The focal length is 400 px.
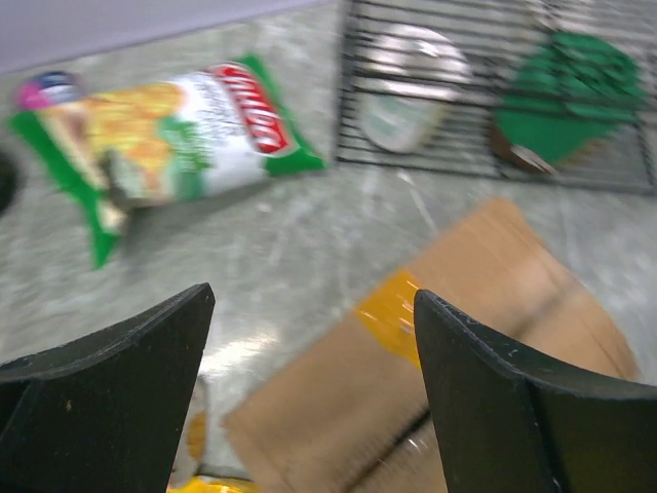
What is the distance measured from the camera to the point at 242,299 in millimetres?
437

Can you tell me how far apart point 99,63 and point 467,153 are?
19.08 inches

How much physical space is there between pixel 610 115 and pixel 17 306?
2.086ft

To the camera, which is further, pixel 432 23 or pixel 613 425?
pixel 432 23

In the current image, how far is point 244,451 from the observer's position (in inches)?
9.22

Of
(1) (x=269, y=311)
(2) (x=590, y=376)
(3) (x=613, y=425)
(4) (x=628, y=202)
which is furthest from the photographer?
(4) (x=628, y=202)

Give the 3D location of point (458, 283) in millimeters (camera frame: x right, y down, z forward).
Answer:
(90, 24, 277)

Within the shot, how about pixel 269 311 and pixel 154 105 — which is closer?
pixel 154 105

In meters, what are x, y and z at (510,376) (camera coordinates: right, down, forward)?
(0.034, 0.023, 0.073)

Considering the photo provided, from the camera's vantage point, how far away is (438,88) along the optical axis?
1.357 feet

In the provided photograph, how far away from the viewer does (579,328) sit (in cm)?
27.4

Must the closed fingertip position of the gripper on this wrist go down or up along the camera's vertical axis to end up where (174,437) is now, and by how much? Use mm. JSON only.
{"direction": "down", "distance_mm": 38}

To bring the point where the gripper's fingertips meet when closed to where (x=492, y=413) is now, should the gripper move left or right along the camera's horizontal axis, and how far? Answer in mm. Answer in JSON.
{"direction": "right", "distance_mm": 39}

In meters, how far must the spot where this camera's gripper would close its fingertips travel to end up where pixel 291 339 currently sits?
0.294

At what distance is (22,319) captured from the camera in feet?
1.337

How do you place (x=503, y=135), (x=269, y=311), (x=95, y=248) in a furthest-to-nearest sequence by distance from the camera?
(x=503, y=135) → (x=269, y=311) → (x=95, y=248)

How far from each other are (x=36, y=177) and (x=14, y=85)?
133mm

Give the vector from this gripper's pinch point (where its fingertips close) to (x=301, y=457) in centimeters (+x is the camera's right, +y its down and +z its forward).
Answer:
(-0.9, 10.4, 8.5)

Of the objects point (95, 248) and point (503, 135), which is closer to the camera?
point (95, 248)

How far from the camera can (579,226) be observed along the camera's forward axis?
20.02 inches

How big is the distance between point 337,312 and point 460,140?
0.917ft

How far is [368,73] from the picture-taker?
415 mm

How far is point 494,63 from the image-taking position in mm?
567

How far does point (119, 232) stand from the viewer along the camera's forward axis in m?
0.366

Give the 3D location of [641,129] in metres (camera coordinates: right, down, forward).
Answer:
(0.442, -0.167, 0.559)

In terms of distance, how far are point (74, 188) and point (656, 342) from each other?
66.0 cm

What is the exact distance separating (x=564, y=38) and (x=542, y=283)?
295 millimetres
